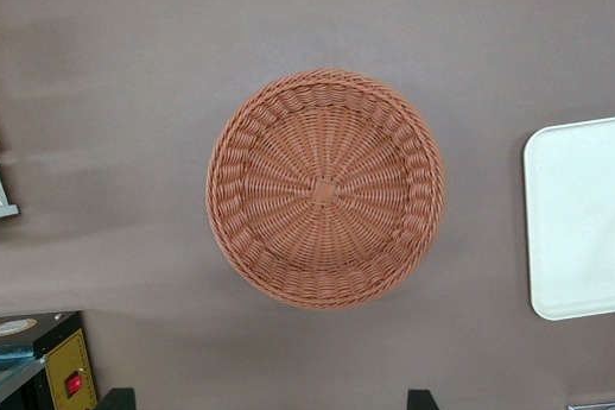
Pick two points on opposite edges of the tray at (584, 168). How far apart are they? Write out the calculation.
Physical size ≈ 26.2 cm
Edges: (603, 121), (614, 311)
Apparent size = √((614 - 603)² + (311 - 121)²) = 190 px
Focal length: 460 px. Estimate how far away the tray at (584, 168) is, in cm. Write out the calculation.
Depth = focal length · physical size / apparent size = 460 · 26.2 / 190 = 63.4 cm
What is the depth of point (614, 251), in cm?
62.8
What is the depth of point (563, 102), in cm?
59.1
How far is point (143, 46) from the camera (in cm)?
58.5
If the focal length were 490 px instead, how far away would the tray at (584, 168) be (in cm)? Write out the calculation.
Depth = focal length · physical size / apparent size = 490 · 26.2 / 190 = 67.6 cm
